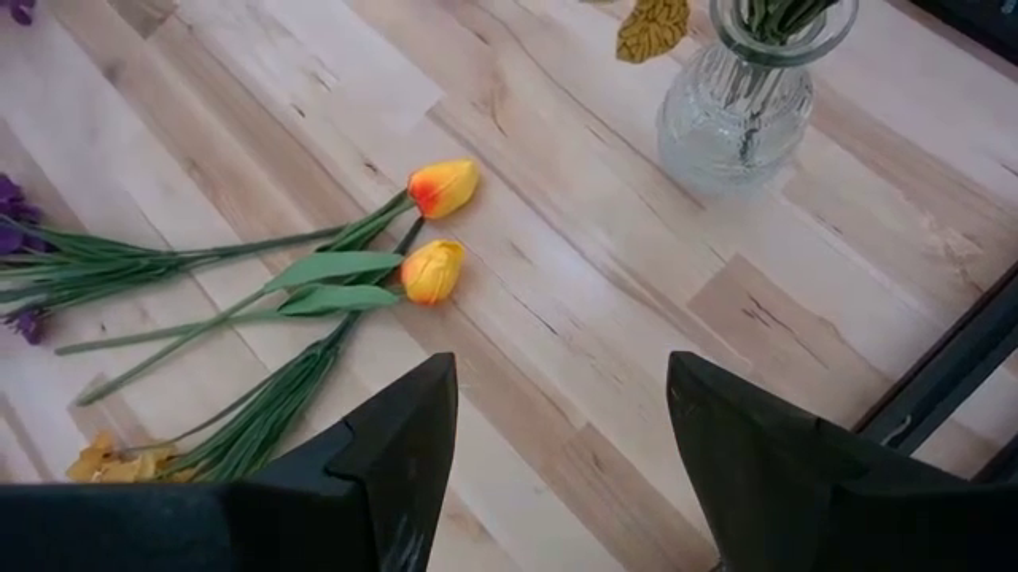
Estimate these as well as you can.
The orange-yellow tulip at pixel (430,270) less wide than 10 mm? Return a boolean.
false
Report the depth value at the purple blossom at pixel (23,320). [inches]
about 14.5 in
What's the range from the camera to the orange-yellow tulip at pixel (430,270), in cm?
about 29.9 cm
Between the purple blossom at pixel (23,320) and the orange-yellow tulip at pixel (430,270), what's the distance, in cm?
about 31.6 cm
